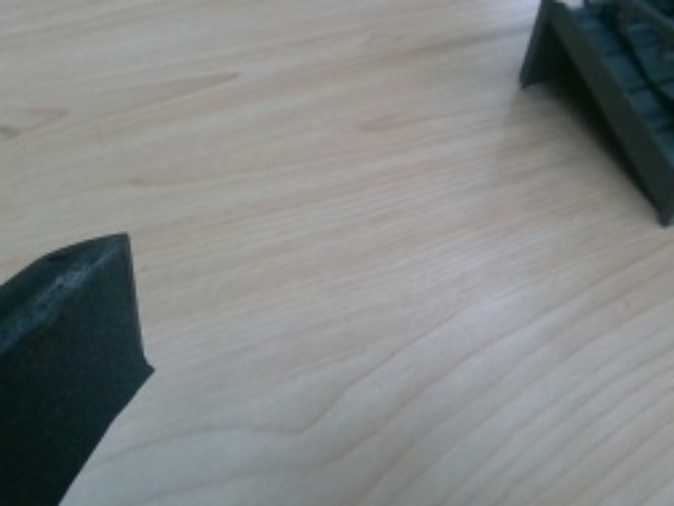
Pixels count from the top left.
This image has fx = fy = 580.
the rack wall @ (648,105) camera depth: 21.1 cm
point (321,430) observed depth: 15.7 cm
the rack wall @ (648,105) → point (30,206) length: 22.7 cm
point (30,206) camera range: 20.5 cm
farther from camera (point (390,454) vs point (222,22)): point (222,22)
